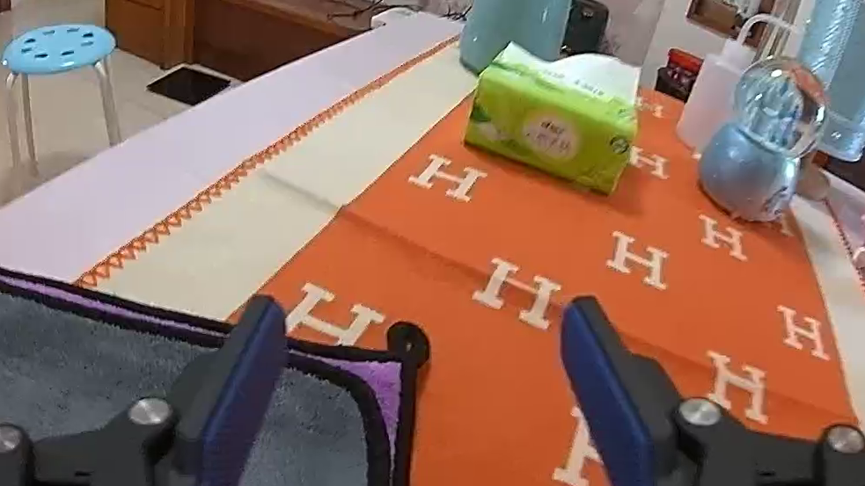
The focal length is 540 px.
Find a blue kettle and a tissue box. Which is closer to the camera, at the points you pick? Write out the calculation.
Blue kettle: pixel (520, 9), depth ≈ 54.8 cm
Tissue box: pixel (564, 119), depth ≈ 40.9 cm
Comparison: 40.9 < 54.8
Answer: tissue box
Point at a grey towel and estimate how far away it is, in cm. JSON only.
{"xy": [41, 362], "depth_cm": 17.9}
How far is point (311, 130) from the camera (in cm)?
41.4
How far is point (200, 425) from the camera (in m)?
0.069
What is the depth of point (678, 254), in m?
0.374
